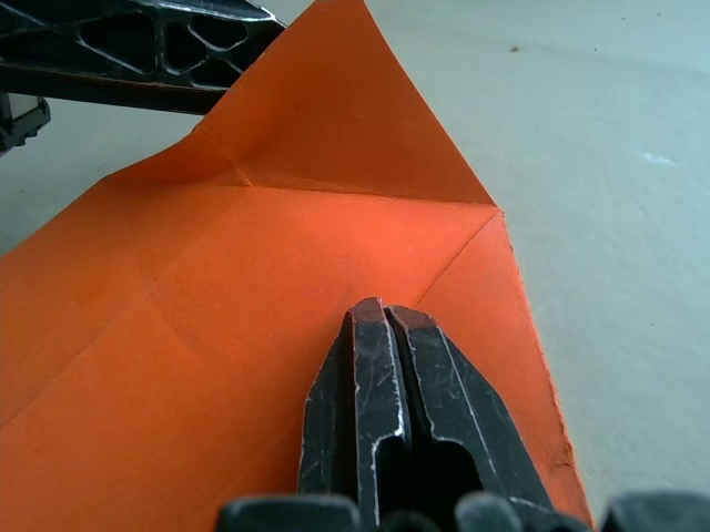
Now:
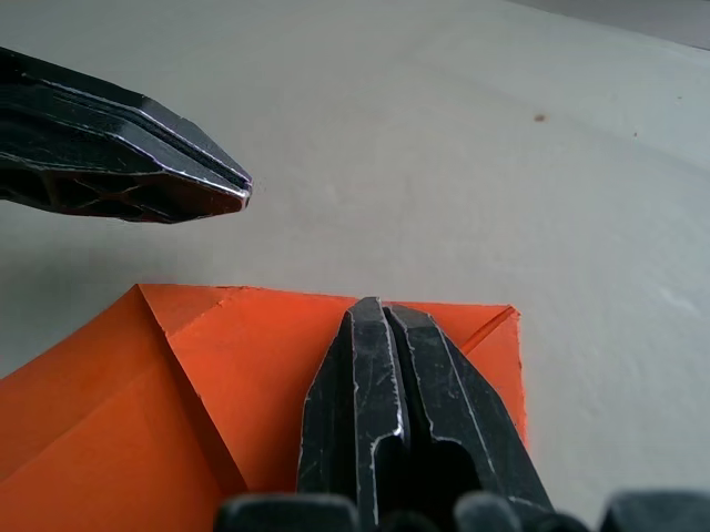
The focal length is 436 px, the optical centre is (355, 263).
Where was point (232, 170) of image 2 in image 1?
moved
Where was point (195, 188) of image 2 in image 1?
moved
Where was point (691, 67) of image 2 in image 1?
out of view
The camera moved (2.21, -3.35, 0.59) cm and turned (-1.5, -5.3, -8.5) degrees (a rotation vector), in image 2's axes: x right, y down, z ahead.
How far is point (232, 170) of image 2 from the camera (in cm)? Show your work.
Match in image 1: it moved, so can't triangulate
Estimated depth ≈ 10.5 cm
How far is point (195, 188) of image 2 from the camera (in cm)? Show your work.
Match in image 1: it moved, so can't triangulate
Estimated depth ≈ 10.2 cm
